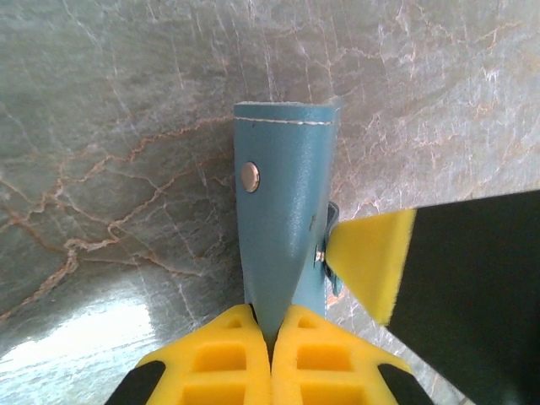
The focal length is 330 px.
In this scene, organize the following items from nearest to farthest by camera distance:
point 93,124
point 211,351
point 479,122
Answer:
point 211,351 → point 93,124 → point 479,122

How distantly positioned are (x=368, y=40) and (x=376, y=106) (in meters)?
0.033

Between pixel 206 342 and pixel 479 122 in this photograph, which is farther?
pixel 479 122

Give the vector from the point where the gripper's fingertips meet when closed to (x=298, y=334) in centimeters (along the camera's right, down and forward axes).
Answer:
(0.6, -0.5, -2.0)

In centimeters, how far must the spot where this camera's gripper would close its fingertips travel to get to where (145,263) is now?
4.6

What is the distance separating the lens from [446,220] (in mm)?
80

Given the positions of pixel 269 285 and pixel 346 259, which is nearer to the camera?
pixel 269 285

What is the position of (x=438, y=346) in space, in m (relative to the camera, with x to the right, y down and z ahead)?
(0.040, 0.033, 0.076)

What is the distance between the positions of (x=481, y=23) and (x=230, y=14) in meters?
0.219

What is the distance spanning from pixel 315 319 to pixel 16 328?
3.17 inches

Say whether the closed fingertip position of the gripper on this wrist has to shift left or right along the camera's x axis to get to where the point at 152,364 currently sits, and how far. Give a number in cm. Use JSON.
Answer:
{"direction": "left", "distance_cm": 2.3}

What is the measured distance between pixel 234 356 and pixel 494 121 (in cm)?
31.7

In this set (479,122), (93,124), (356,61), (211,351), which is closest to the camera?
(211,351)

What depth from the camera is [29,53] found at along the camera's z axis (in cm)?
8.2

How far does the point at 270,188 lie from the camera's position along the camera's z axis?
2.98 inches

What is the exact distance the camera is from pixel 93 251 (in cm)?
9.8

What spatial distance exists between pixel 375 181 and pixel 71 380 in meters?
0.163

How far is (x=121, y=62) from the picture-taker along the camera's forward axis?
9.5cm

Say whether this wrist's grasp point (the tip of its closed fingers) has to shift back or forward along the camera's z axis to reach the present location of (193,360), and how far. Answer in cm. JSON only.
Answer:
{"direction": "back", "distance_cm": 2.9}

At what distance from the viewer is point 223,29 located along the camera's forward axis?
11.3 cm

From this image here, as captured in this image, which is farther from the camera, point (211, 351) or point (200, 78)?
point (200, 78)

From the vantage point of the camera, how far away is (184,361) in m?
0.063

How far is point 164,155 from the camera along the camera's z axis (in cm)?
10.7

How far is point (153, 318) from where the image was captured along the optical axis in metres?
0.114

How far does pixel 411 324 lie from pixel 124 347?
0.089m

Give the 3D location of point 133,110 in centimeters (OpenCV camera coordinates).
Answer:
(-4.0, -2.8, 9.9)

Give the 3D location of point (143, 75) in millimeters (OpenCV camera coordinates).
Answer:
(-37, -38, 99)
